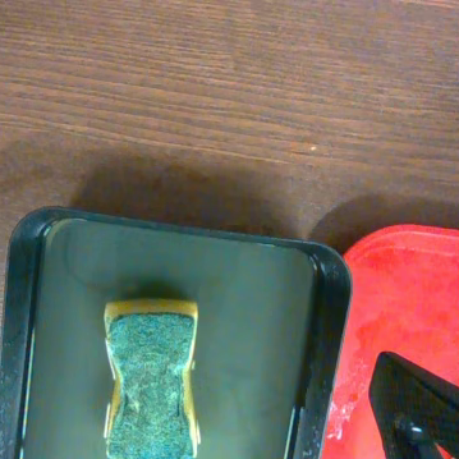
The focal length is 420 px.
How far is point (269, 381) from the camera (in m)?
0.268
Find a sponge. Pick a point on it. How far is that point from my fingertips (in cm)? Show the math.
Where the fingertips would meet: at (166, 378), depth ≈ 9.5 cm
Sponge: at (150, 432), depth ≈ 24.4 cm
Ahead = object depth − fingertip depth = 24.4 − 9.5 = 14.9 cm
Right of the fingertips ≈ -1.1 cm
Down from the fingertips ≈ 8.5 cm
Total distance = √(ahead² + right² + down²) = √(14.9² + (-1.1)² + 8.5²) = 17.2 cm
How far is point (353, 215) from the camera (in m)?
0.264
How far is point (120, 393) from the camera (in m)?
0.252
